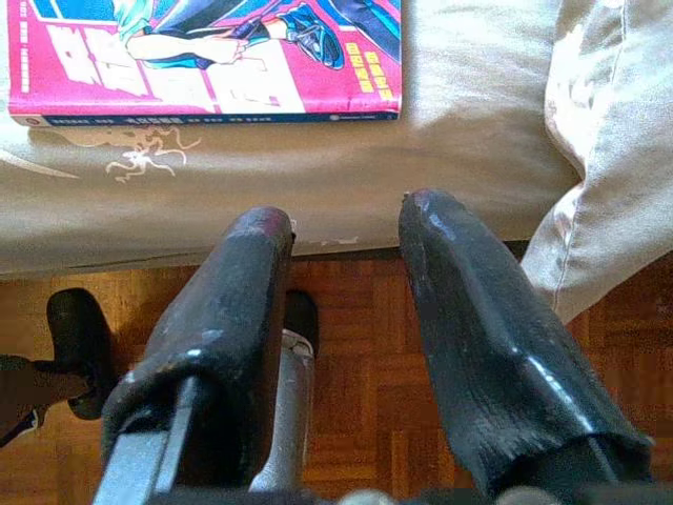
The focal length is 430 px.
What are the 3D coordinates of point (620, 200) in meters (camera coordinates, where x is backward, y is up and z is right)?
(-0.199, 0.024, 0.139)

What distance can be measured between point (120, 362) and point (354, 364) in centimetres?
46.5

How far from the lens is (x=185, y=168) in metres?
0.24

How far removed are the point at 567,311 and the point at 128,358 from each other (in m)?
0.79

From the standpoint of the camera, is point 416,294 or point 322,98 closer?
point 416,294

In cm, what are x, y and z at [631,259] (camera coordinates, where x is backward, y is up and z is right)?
(-20.9, -0.5, 15.1)

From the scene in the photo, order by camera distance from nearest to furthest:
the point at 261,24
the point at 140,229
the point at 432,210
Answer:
1. the point at 432,210
2. the point at 261,24
3. the point at 140,229

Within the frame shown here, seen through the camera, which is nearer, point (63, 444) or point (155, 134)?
point (155, 134)

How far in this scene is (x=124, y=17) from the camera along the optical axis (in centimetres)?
22.5

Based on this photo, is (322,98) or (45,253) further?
(45,253)

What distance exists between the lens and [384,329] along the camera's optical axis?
90.6cm

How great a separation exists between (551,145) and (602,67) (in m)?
0.06

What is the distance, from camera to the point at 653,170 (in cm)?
19.1

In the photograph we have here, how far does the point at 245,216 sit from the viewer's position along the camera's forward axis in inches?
3.38

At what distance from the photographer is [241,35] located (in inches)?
8.82

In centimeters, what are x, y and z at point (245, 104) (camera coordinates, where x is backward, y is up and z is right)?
(-22.6, 7.8, -4.8)

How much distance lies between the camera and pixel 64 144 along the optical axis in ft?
0.77

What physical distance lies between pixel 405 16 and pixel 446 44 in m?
0.03

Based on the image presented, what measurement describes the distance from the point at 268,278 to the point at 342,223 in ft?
0.68

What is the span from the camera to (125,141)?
0.23 metres

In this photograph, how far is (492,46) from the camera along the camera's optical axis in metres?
0.23

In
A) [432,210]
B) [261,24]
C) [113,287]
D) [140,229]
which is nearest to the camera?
[432,210]

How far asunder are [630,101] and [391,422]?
83.8 cm
